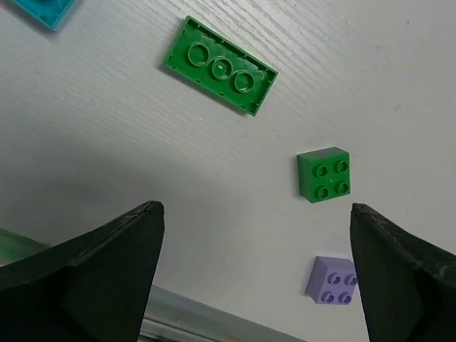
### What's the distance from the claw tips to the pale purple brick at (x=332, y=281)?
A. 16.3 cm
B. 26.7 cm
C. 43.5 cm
A

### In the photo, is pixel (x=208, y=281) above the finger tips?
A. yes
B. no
B

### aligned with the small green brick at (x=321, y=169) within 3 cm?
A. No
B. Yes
A

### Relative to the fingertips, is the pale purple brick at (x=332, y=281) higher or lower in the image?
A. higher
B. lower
B

